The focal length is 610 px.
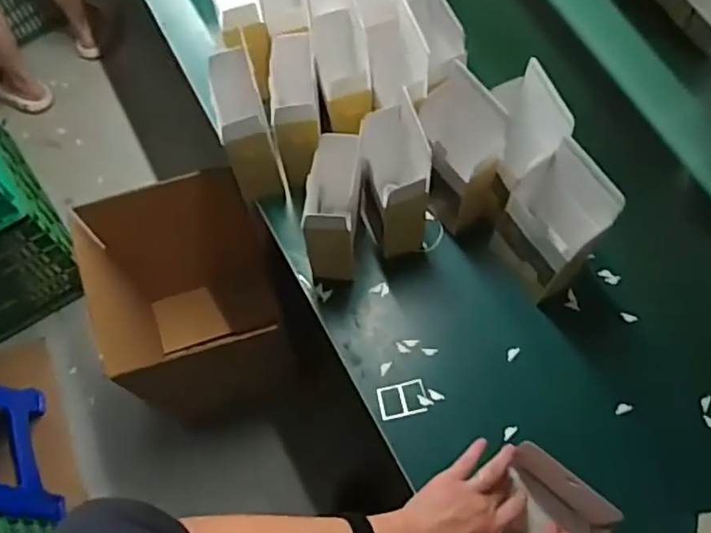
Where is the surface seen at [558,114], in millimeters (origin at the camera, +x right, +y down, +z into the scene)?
(257, -190, 780)

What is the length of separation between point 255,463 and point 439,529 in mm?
1021

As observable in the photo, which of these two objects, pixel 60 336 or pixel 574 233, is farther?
pixel 60 336

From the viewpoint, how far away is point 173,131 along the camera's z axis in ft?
6.872

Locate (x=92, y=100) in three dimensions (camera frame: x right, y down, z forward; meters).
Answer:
(-0.826, -0.519, 2.004)

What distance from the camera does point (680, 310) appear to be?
88.3cm

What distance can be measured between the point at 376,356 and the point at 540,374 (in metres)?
0.239

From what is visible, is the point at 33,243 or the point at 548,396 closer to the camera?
the point at 548,396

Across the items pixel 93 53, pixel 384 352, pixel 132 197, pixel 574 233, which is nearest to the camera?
pixel 574 233

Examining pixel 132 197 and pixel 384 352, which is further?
pixel 132 197

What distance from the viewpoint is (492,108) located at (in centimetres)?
80.2

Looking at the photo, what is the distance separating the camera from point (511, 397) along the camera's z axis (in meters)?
0.860

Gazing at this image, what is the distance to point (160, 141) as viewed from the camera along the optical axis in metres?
2.130

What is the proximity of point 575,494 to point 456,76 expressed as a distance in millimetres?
532

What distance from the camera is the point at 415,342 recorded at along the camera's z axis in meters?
0.890

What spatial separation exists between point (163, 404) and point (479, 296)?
0.875 m

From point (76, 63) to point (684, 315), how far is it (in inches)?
75.56

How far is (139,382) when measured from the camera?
1.414 metres

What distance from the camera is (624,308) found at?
902 millimetres

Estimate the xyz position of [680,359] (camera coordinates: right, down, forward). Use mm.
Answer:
(469, 135, 863)

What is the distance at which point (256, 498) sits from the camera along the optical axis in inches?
58.48

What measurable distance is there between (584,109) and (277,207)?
1.799 ft

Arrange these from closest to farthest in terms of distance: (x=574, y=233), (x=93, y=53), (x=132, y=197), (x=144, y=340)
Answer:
(x=574, y=233)
(x=132, y=197)
(x=144, y=340)
(x=93, y=53)
